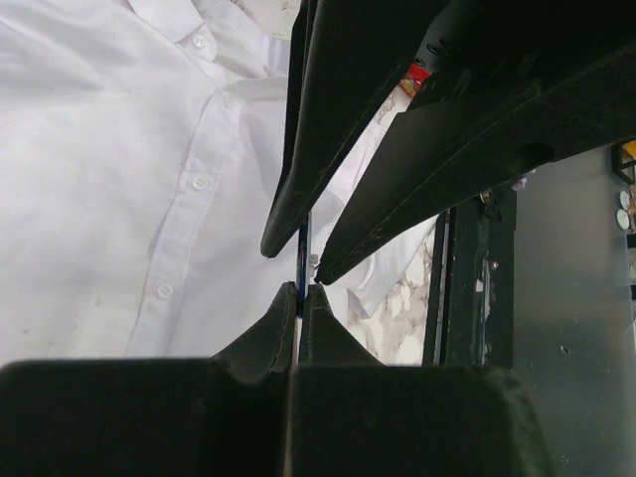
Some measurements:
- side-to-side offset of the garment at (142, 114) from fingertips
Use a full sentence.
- Measured sideways from the fingers, the position of the garment is 5.1 inches left.
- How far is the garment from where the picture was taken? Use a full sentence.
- Seen from the camera, the garment lies at a depth of 11.7 inches.
